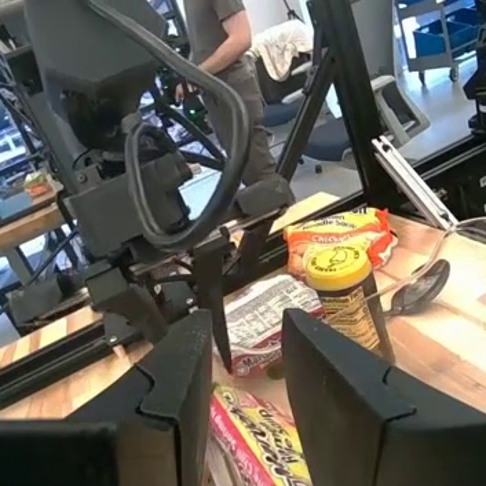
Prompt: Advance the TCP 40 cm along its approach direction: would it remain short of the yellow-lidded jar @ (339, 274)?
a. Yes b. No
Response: b.

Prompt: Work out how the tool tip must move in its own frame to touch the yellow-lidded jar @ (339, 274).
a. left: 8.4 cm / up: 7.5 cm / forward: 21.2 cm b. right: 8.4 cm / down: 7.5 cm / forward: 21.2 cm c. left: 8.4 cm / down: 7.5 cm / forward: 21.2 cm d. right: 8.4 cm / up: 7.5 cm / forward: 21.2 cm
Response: b.

